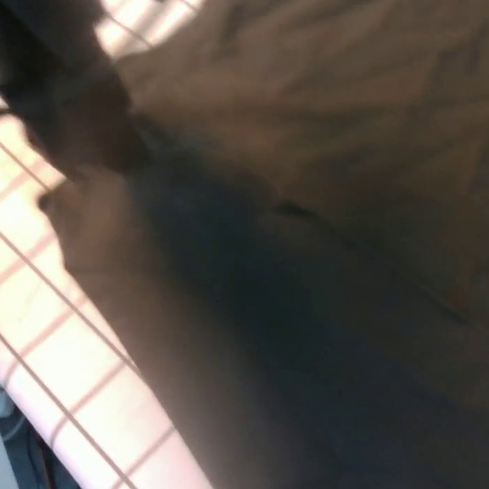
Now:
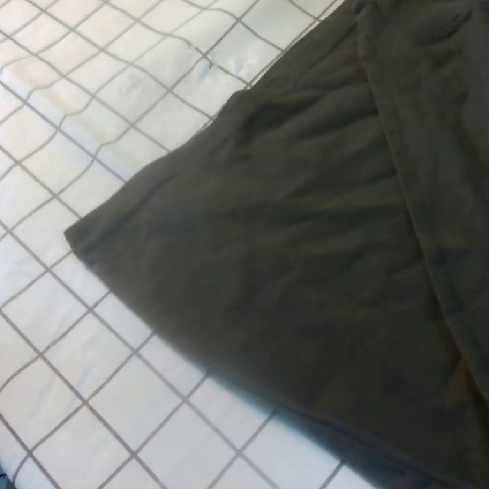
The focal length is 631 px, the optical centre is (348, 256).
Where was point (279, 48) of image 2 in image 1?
out of view
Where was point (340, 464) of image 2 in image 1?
hidden
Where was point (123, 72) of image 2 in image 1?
out of view
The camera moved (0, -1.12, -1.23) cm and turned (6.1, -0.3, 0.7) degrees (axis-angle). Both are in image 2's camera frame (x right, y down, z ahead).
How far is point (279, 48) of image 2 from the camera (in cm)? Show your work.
Match in image 1: out of view, so can't triangulate
Estimated depth ≈ 50.6 cm
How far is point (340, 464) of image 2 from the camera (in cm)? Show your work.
Match in image 1: hidden, so can't triangulate
Estimated depth ≈ 33.6 cm
